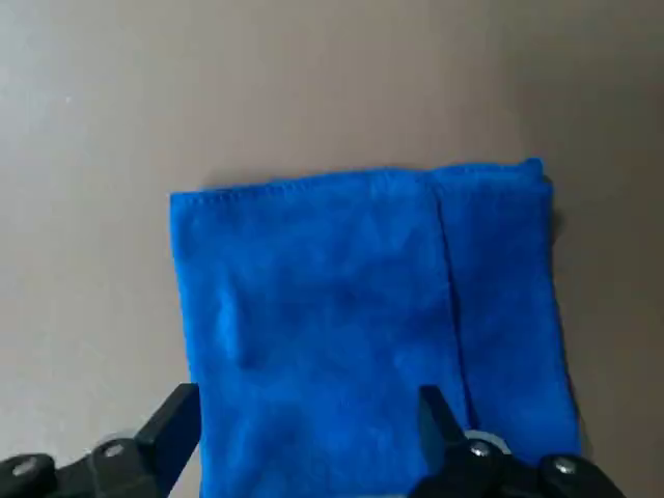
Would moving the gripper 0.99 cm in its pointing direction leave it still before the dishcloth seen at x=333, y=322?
yes
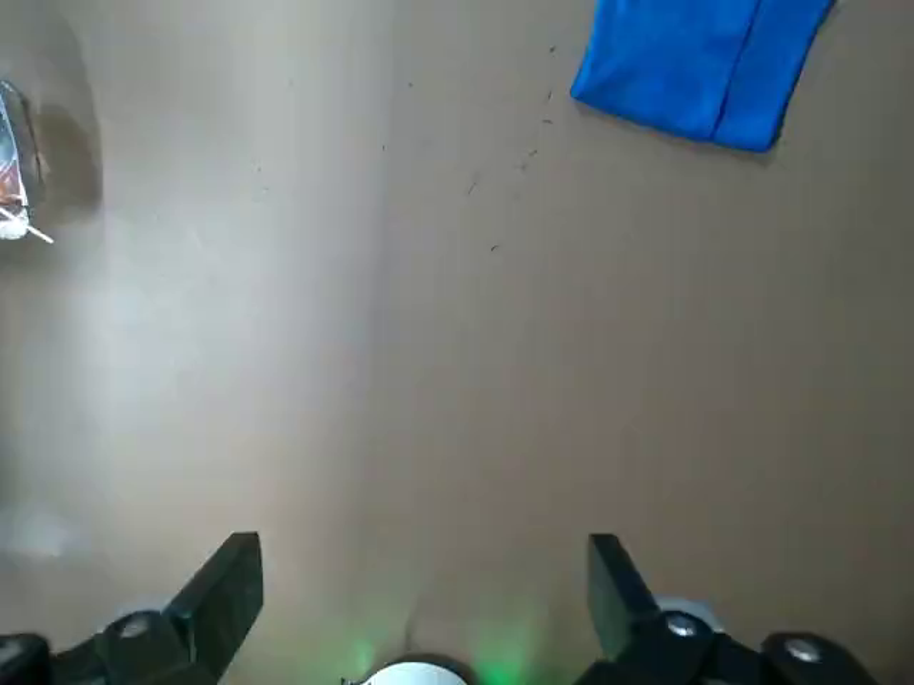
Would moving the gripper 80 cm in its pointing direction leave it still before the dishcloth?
no
